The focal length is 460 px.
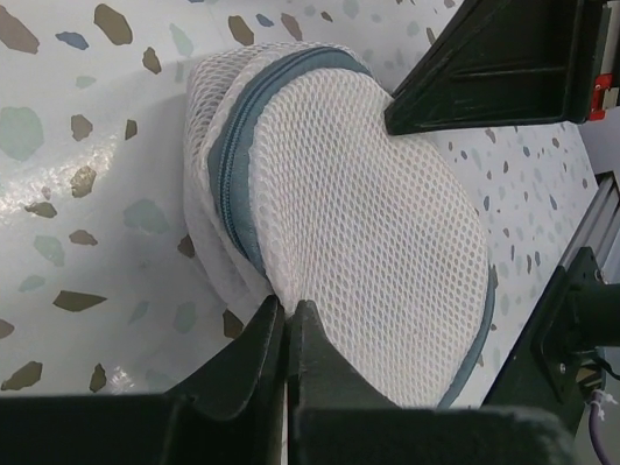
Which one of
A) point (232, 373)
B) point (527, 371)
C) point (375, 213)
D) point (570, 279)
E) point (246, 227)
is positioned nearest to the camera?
point (232, 373)

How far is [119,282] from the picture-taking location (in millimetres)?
186

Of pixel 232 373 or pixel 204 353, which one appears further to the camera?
pixel 204 353

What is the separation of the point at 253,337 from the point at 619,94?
7.47 inches

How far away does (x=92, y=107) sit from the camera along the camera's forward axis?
7.46 inches

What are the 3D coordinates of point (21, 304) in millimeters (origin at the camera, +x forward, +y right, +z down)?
(163, -103, 26)

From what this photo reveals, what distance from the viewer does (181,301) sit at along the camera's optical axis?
202mm

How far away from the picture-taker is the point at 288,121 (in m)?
0.161

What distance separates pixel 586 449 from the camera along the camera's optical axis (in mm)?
456

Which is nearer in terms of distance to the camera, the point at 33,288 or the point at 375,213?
the point at 33,288

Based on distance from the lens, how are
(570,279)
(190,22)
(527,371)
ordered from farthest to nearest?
(570,279) → (527,371) → (190,22)

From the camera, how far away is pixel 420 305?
0.201 metres

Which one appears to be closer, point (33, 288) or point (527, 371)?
point (33, 288)

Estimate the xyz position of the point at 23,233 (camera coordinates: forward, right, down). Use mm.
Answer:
(166, -105, 0)

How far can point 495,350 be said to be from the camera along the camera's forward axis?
37.2 centimetres

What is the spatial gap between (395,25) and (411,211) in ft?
0.682

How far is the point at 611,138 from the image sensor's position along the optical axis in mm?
627

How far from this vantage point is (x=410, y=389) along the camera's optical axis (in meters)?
0.190

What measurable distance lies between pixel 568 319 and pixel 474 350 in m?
0.296

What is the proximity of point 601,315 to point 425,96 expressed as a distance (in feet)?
1.153

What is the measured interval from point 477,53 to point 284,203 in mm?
112

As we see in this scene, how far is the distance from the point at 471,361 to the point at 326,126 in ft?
0.424

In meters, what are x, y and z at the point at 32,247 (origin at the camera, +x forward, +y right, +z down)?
(0.168, -0.103, 0.006)
